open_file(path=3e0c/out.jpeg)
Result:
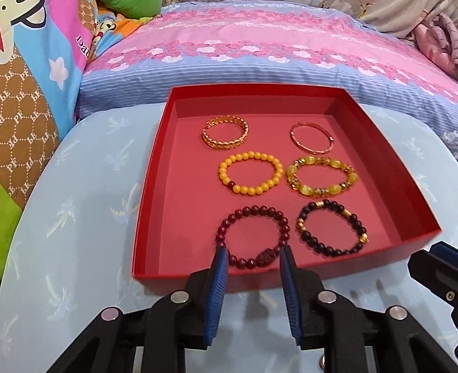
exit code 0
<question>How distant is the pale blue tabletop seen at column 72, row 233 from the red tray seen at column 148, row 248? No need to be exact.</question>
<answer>As the crow flies, the red tray seen at column 148, row 248 to the pale blue tabletop seen at column 72, row 233 is 11 centimeters.</answer>
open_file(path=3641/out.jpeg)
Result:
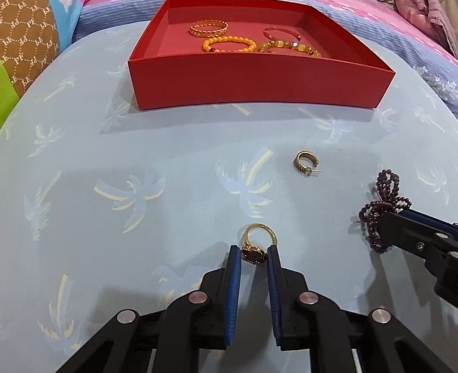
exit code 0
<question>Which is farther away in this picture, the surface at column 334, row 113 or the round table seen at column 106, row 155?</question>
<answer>Looking at the surface at column 334, row 113 and the round table seen at column 106, row 155, the one further back is the surface at column 334, row 113.</answer>
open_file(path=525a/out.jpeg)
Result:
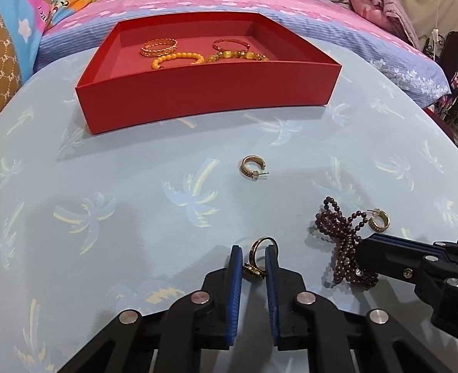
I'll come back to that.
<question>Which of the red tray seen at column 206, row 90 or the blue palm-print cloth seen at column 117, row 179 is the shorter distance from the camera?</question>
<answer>Between the red tray seen at column 206, row 90 and the blue palm-print cloth seen at column 117, row 179, the one more in the foreground is the blue palm-print cloth.</answer>
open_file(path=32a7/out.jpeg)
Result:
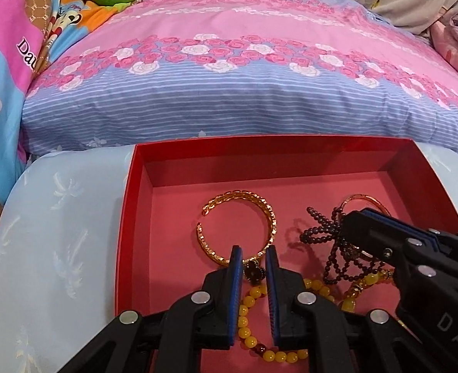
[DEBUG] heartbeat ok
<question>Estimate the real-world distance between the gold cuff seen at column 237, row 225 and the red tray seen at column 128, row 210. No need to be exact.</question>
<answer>The red tray seen at column 128, row 210 lies at a distance from the gold cuff seen at column 237, row 225 of about 8 centimeters.</answer>
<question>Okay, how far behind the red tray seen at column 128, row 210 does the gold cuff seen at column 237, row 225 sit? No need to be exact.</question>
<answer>Compared with the red tray seen at column 128, row 210, the gold cuff seen at column 237, row 225 is farther from the lens by 4 centimeters.</answer>
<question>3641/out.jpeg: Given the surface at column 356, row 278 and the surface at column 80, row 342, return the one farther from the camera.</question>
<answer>Comparing the surface at column 80, row 342 and the surface at column 356, row 278, the more distant object is the surface at column 356, row 278.</answer>
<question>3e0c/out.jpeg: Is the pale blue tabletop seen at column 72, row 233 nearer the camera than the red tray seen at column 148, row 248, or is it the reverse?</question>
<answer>Of the pale blue tabletop seen at column 72, row 233 and the red tray seen at column 148, row 248, nearest the camera position is the red tray.</answer>
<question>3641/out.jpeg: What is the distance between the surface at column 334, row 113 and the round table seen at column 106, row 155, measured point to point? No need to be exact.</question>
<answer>The real-world distance between the surface at column 334, row 113 and the round table seen at column 106, row 155 is approximately 20 centimeters.</answer>
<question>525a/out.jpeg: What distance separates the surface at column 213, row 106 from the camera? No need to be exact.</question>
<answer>The distance from the camera to the surface at column 213, row 106 is 20 centimeters.</answer>
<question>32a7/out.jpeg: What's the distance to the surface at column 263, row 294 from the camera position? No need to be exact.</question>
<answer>In camera coordinates, the surface at column 263, row 294 has a depth of 14 centimeters.</answer>
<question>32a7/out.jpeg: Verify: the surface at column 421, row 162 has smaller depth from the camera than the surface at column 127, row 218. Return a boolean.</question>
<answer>false</answer>
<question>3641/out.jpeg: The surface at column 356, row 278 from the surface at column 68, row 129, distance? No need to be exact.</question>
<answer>In the real scene, the surface at column 356, row 278 and the surface at column 68, row 129 are separated by 26 centimeters, point to point.</answer>
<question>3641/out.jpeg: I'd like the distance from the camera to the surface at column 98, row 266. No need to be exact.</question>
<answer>The surface at column 98, row 266 appears at a camera distance of 12 centimeters.</answer>
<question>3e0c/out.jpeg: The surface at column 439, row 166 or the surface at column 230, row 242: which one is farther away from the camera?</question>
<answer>Of the surface at column 439, row 166 and the surface at column 230, row 242, the one sitting further away is the surface at column 439, row 166.</answer>
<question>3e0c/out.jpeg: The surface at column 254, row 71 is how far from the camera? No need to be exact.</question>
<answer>From the look of it, the surface at column 254, row 71 is 37 centimeters from the camera.</answer>
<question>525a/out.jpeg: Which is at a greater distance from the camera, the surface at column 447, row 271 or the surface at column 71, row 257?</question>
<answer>Depth comparison of the surface at column 447, row 271 and the surface at column 71, row 257: the farther is the surface at column 71, row 257.</answer>
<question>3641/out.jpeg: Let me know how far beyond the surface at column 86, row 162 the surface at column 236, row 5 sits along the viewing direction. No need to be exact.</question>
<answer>From the viewpoint, the surface at column 236, row 5 is farther than the surface at column 86, row 162 by approximately 14 centimeters.</answer>
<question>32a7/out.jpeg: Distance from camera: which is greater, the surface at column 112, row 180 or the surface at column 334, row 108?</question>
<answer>Comparing the surface at column 112, row 180 with the surface at column 334, row 108, the object at greater depth is the surface at column 334, row 108.</answer>
